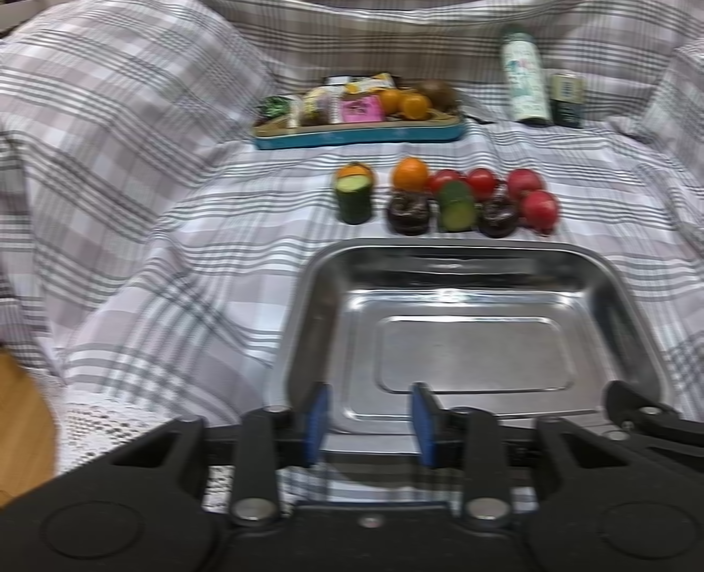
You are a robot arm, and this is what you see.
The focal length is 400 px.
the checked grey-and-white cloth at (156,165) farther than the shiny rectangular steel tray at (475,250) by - 139 millimetres.
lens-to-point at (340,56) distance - 620 millimetres.
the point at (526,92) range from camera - 522 millimetres.
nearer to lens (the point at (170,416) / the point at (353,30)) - The point at (170,416).
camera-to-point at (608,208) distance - 353 millimetres.
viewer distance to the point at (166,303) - 227 millimetres.
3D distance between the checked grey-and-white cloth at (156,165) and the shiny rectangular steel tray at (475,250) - 389 millimetres.
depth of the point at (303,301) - 271 millimetres.
